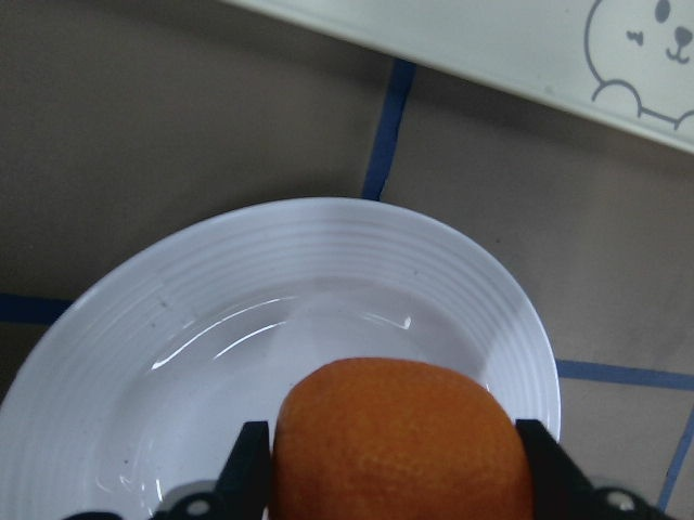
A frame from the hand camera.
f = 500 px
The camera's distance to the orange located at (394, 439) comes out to 5.0 inches.
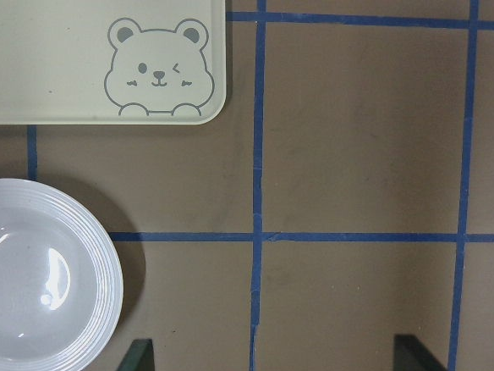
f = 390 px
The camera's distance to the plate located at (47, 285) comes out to 17.0 inches.
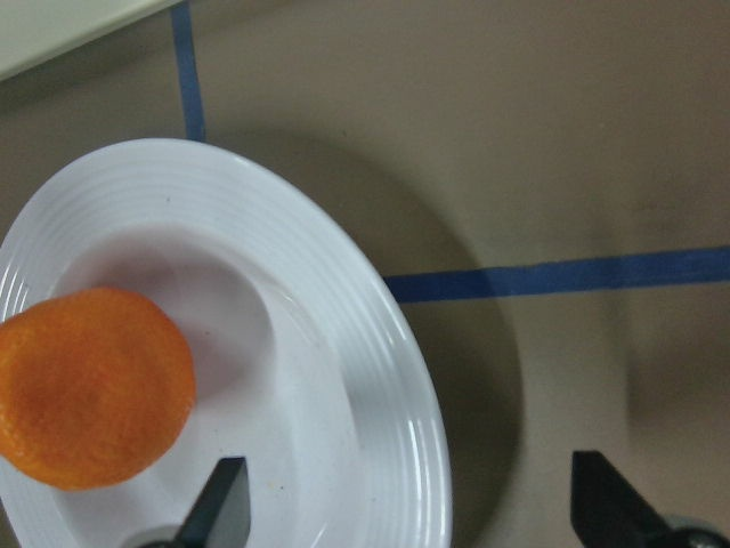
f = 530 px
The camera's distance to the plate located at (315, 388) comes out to 7.8 inches.
